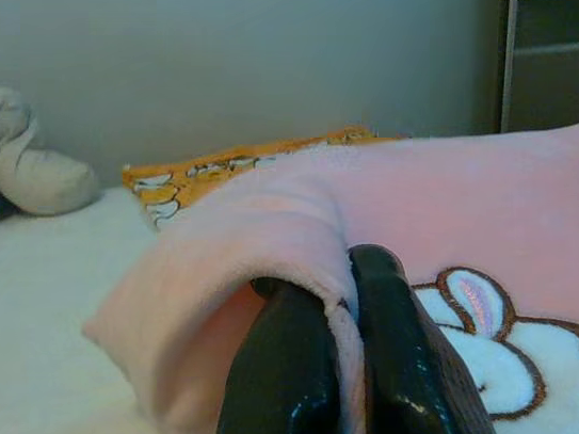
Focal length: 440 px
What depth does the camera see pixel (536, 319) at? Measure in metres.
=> 0.108 m.
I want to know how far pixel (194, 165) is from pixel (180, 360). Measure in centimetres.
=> 113.3 cm.
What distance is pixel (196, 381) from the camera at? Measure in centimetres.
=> 9.3 cm.
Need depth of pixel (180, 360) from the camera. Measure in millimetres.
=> 92 mm.
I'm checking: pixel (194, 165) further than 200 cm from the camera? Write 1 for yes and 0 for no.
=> 0
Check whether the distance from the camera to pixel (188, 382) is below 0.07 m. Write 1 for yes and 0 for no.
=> 0
